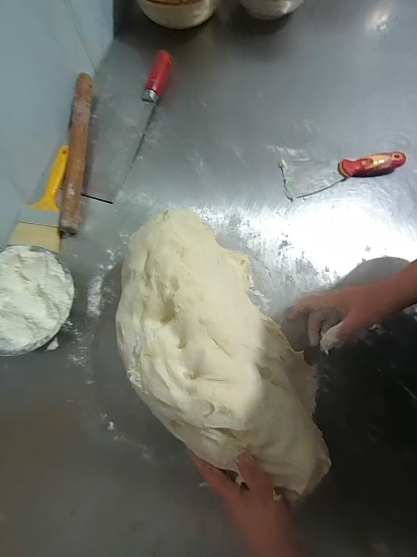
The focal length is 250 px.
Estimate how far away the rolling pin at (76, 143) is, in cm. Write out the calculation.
Edges: (85, 73), (67, 234)
Real size ≈ 28.1 cm
Size in the image = sqrt((85 - 67)^2 + (234 - 73)^2) = 162 px
Depth = focal length * real size / size in the image = 250 * 28.1 / 162 = 43.4 cm
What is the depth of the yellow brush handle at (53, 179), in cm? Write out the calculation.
Edges: (67, 145), (36, 209)
Real size ≈ 12.3 cm
Size in the image = sqrt((67 - 36)^2 + (209 - 145)^2) = 71 px
Depth = focal length * real size / size in the image = 250 * 12.3 / 71 = 43.3 cm
